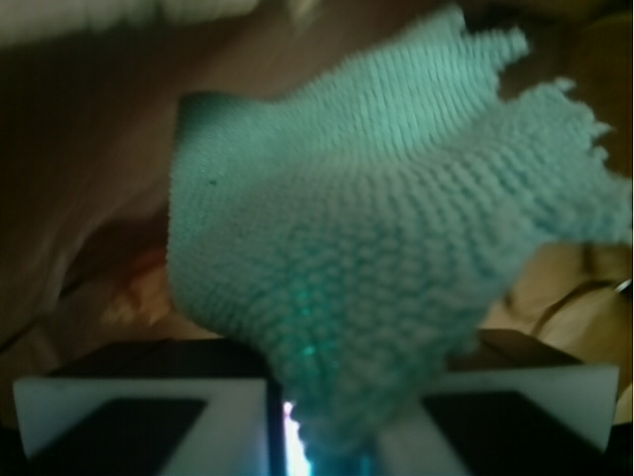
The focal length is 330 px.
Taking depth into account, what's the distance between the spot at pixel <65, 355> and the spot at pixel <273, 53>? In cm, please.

around 15.7 cm

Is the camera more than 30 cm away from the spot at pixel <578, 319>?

no

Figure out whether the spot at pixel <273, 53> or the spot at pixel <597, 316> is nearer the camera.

the spot at pixel <273, 53>

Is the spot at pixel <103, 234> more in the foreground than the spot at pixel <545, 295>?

yes

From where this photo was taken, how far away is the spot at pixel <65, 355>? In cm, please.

around 14.1 cm

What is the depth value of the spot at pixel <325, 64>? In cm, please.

around 12.9 cm

